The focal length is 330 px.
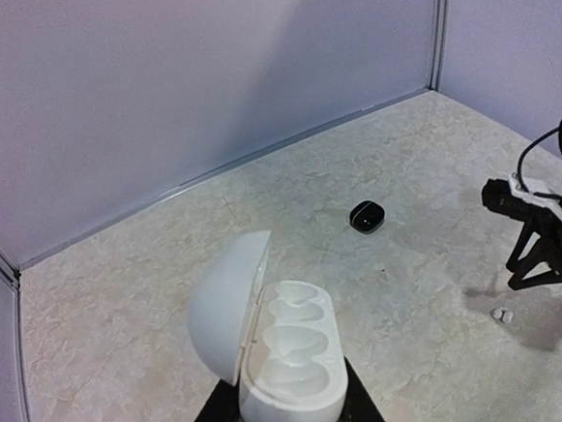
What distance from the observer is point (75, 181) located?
1.668 feet

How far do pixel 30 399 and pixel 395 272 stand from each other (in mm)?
556

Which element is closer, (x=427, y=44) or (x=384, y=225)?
(x=384, y=225)

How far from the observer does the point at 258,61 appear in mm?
575

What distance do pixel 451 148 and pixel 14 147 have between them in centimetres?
82.8

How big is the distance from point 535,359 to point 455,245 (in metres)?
0.212

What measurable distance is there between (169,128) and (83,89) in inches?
6.82

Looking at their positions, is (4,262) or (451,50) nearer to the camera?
(4,262)

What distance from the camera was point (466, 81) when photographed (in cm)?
78.1

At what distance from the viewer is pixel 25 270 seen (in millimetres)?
493

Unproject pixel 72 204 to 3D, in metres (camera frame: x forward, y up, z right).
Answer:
(0.527, 0.009, -0.387)

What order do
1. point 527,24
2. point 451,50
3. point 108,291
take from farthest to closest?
point 451,50
point 527,24
point 108,291

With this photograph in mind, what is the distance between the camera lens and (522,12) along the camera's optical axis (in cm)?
52.9

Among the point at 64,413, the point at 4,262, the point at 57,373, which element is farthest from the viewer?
the point at 4,262

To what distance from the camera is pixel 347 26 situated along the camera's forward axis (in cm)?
62.7

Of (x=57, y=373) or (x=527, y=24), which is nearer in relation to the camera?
(x=57, y=373)

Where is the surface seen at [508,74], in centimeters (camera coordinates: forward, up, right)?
(65.1, 34.7, 58.0)

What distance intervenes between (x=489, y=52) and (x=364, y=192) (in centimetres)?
56.3

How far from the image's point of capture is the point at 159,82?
1.636 ft

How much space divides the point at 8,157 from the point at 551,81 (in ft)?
3.679

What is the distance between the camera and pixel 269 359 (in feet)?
0.228

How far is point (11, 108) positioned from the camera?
14.80 inches

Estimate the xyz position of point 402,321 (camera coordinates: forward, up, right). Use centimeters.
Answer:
(37.8, -14.0, 15.2)
